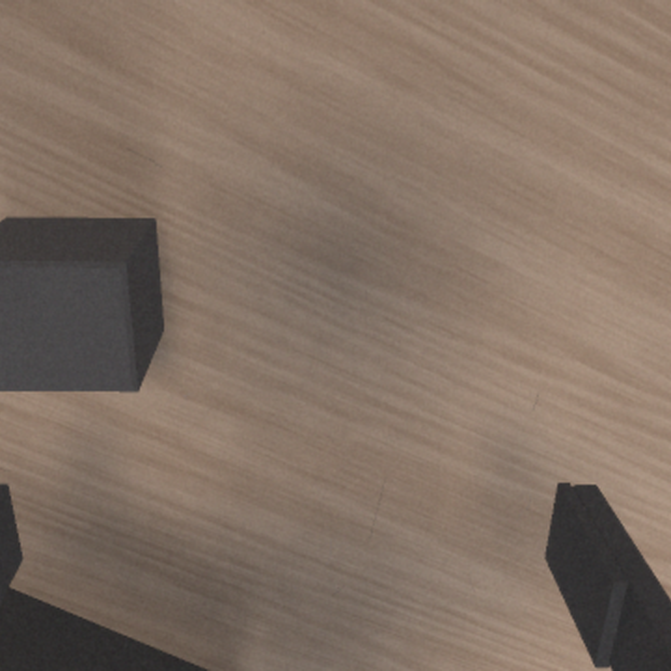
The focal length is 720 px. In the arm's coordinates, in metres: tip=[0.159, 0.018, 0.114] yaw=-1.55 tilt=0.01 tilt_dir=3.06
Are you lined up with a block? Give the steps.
Block: pixel (58, 304)
Where the gripper would land: (287, 379)
Gap right in the picture ≈ -0.047 m
Gap up in the picture ≈ 0.037 m
Picture right, in the arm's axes = (cos(yaw), sin(yaw)) = (cos(-1.55), sin(-1.55)) = (0.021, -1.000)
Picture up, in the arm's axes = (-sin(yaw), cos(yaw)) = (1.000, 0.021)
Move = gap right × picture right + gap up × picture up = -0.047 × (0.021, -1.000) + 0.037 × (1.000, 0.021) = (0.036, 0.048) m
New position = tip + move = (0.159, 0.018) + (0.036, 0.048) = (0.195, 0.066) m
Distance to move = √(0.036² + 0.048²) = 0.060 m
Lined up (within 0.02 m)? 0.060 ≥ 0.02, so no
